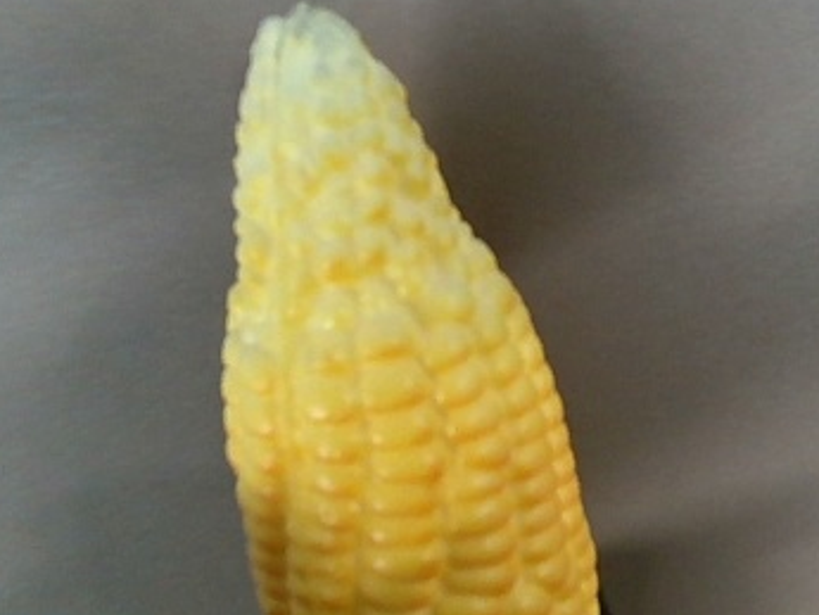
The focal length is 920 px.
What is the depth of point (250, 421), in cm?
10.6
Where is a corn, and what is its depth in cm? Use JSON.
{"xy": [400, 454], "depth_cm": 10.2}
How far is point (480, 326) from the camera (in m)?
0.105
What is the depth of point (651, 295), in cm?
14.3
